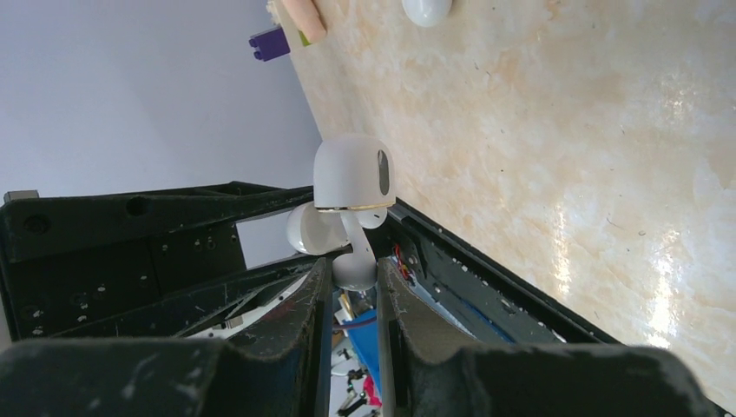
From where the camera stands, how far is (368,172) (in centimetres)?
14.8

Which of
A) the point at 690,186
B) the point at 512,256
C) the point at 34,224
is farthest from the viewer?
the point at 512,256

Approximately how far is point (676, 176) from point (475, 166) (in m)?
0.151

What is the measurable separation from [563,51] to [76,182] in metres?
0.789

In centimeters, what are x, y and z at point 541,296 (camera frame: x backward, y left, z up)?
(-30.9, -14.3, -7.1)

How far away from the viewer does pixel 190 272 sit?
7.26 inches

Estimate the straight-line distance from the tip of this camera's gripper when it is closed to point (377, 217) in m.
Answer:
0.031

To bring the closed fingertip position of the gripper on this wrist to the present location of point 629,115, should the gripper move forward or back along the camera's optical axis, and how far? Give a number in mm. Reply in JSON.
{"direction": "forward", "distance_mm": 20}

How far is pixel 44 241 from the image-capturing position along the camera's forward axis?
0.448 feet

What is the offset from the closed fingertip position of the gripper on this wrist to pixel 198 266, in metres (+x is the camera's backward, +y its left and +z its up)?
(-0.038, 0.081, -0.007)

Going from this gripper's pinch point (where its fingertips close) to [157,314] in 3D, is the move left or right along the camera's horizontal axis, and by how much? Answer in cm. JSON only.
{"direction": "left", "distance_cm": 8.1}

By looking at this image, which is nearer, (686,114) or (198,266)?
(686,114)

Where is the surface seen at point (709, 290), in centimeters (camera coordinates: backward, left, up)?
(-17.4, -16.0, -3.7)

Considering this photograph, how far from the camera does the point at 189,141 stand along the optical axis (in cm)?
72.1

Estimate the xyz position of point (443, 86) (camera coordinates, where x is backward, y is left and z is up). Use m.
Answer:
(-0.293, -0.058, 0.097)

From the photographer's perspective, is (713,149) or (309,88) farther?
(309,88)

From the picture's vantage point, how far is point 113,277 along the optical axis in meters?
0.160

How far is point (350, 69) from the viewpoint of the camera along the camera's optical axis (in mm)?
450

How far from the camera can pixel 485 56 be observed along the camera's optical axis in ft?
0.771

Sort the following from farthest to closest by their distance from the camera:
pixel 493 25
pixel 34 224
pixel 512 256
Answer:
pixel 512 256
pixel 493 25
pixel 34 224

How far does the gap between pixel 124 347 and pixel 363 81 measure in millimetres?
430

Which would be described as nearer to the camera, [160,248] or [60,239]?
[60,239]

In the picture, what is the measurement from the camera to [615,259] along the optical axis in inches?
8.47

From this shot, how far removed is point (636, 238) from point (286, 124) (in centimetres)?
69.6

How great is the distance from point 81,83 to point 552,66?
734 mm

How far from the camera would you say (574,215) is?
0.230 meters

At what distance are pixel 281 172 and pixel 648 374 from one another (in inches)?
32.23
